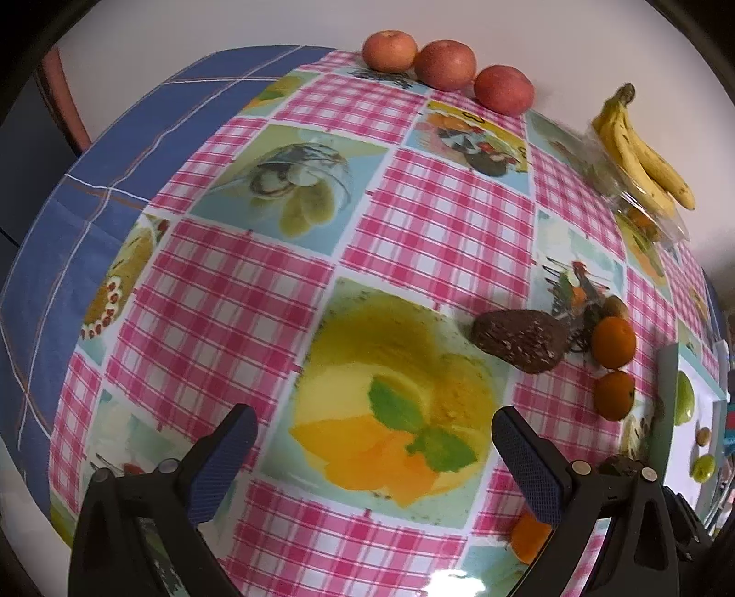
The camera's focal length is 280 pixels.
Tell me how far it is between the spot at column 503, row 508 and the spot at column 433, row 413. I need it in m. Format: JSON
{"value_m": 0.078}
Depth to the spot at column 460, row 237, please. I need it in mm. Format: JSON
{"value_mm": 179}
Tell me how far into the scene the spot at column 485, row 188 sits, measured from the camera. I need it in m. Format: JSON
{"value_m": 0.195}
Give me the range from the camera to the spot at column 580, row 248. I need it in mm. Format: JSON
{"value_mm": 192}
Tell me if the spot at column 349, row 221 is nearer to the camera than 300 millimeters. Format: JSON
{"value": true}
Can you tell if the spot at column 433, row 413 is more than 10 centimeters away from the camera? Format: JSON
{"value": true}
